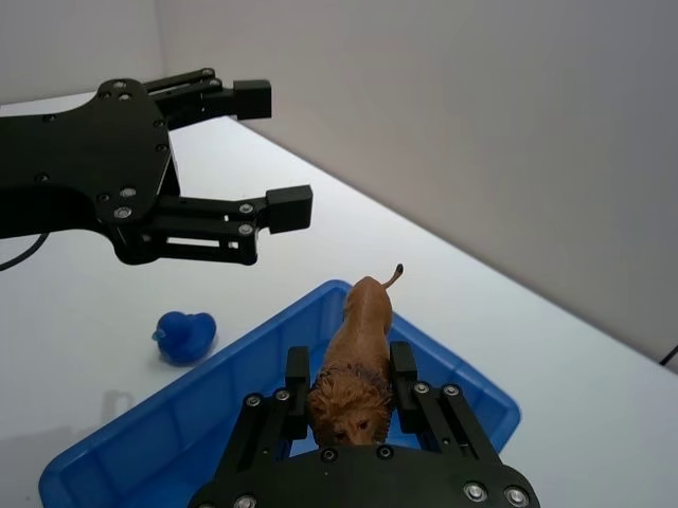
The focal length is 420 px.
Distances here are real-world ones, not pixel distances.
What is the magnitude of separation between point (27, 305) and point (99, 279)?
0.065 m

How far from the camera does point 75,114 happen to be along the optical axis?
0.538ft

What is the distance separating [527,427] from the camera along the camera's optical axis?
14.09 inches

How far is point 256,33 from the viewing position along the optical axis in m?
0.642

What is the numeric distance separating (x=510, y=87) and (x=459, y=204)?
0.494 feet

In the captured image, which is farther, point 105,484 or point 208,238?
point 105,484

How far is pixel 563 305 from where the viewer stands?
484 millimetres

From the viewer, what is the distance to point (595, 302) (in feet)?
1.499

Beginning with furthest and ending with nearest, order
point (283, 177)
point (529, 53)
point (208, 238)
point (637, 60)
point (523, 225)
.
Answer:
point (283, 177) → point (523, 225) → point (529, 53) → point (637, 60) → point (208, 238)

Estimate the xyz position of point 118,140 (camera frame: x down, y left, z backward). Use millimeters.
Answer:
(-44, 85, -161)

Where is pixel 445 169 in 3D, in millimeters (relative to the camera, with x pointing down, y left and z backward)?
(-106, -136, -523)

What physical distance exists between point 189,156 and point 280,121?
0.515ft

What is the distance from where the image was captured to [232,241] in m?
0.155

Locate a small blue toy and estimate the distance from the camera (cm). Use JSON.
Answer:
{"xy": [185, 336], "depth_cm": 35.2}

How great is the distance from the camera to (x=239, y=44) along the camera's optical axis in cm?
67.8

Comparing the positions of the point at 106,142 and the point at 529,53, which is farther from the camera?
the point at 529,53

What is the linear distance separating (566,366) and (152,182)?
16.41 inches

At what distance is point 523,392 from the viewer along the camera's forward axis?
38.5 centimetres
